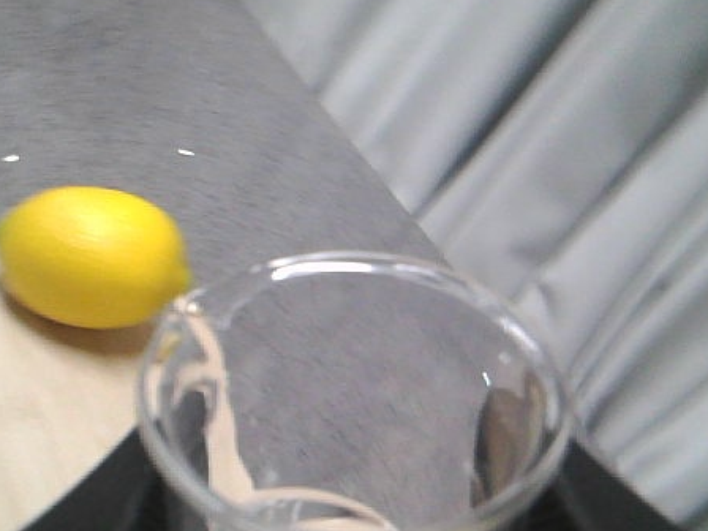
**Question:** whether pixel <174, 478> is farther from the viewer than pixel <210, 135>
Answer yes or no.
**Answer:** No

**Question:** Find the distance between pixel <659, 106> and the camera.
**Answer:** 573 millimeters, roughly.

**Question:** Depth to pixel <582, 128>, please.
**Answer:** 585 millimeters from the camera.

